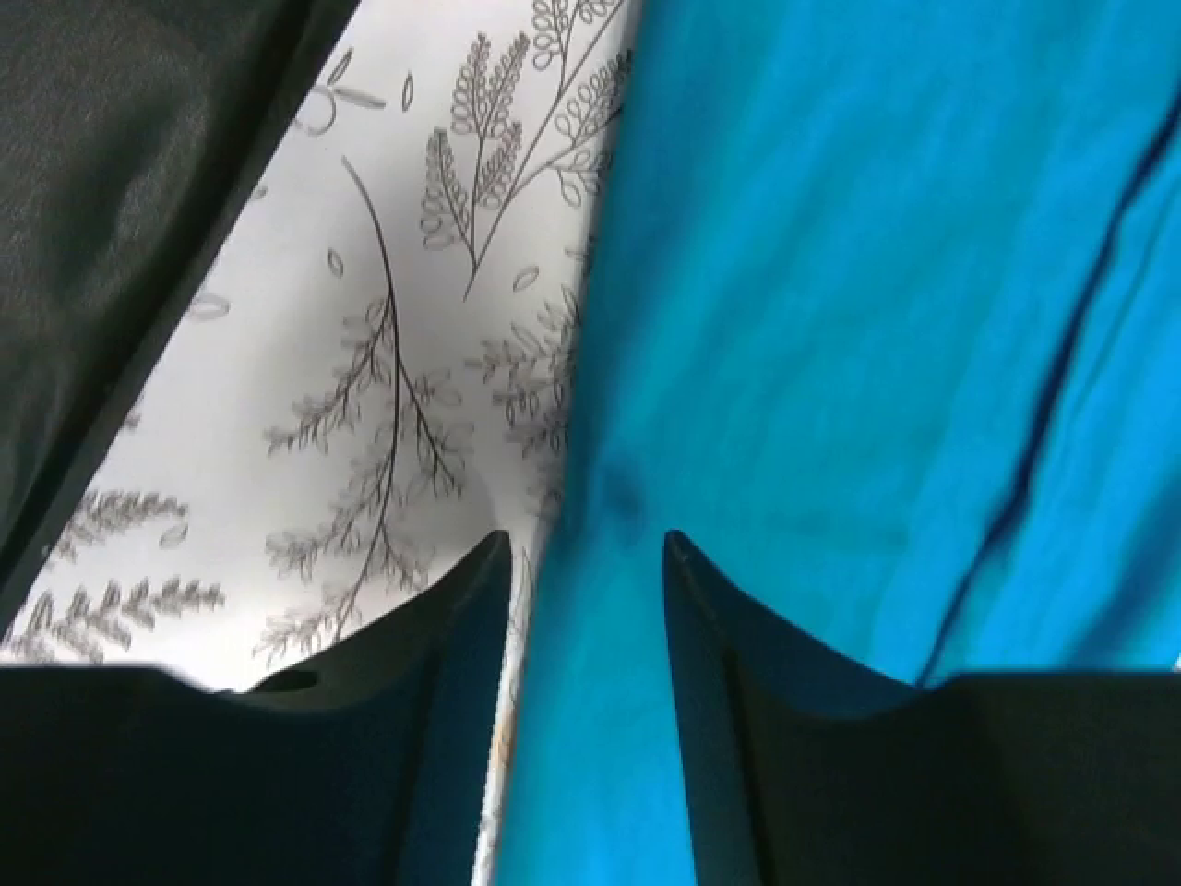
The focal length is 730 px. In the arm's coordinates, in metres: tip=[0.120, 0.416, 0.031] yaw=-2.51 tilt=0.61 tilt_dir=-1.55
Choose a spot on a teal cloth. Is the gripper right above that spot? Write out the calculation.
Teal cloth: pixel (879, 355)
Going straight down, the gripper lands at: (570, 525)
Offset right in the image ≈ 0.075 m
Offset up in the image ≈ 0.031 m
Image right, in the arm's axes = (cos(yaw), sin(yaw)) = (cos(-2.51), sin(-2.51)) = (-0.807, -0.590)
Image up, in the arm's axes = (-sin(yaw), cos(yaw)) = (0.590, -0.807)
Move = offset right · image right + offset up · image up = 0.075 · (-0.807, -0.590) + 0.031 · (0.590, -0.807) = (-0.042, -0.069) m
Goal = tip + move = (0.120, 0.416) + (-0.042, -0.069) = (0.078, 0.347) m
Distance to move = √((-0.042)² + (-0.069)²) = 0.081 m
Lined up (within 0.02 m)? 0.081 ≥ 0.02, so no
